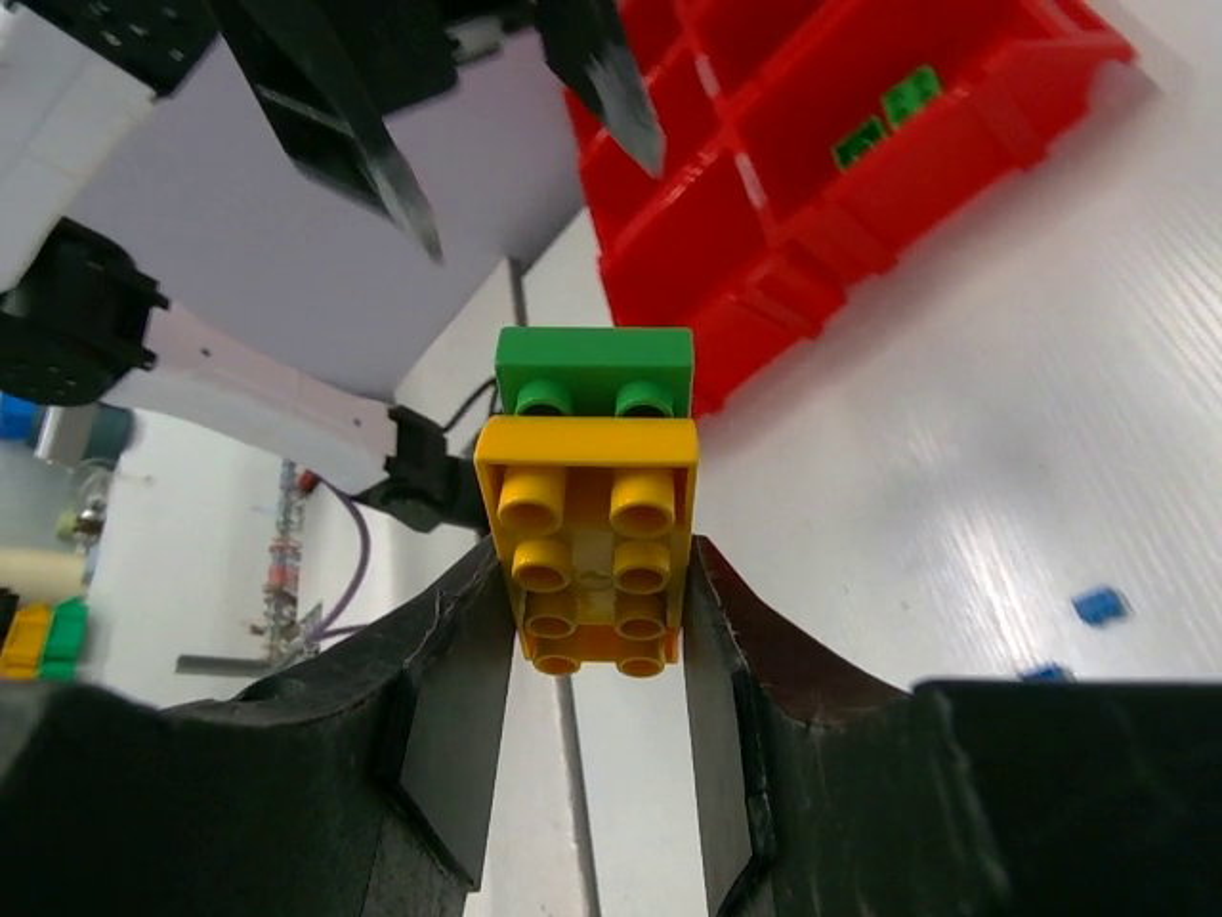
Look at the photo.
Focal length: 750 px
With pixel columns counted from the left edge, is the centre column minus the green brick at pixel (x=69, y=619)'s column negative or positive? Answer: Positive
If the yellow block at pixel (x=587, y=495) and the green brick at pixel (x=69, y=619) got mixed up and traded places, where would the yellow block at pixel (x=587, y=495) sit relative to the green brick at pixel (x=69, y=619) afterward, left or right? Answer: Left
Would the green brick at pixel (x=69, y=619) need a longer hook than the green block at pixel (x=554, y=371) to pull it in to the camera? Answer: Yes
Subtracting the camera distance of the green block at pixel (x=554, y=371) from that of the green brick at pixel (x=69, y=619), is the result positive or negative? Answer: Positive
